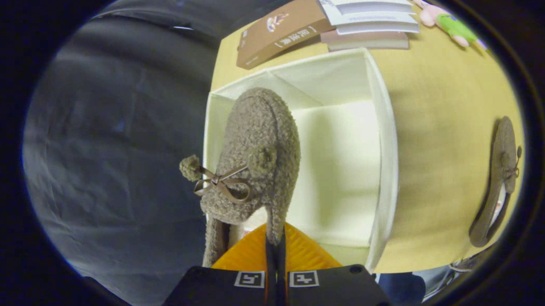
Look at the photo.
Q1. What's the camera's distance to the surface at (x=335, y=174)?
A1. around 10.4 in

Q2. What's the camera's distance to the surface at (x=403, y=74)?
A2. around 8.0 in

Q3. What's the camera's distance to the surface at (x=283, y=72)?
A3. around 6.3 in

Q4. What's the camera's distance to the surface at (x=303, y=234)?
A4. around 4.5 in

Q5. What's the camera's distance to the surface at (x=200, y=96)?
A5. around 26.4 in

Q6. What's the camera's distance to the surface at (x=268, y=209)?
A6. around 4.5 in

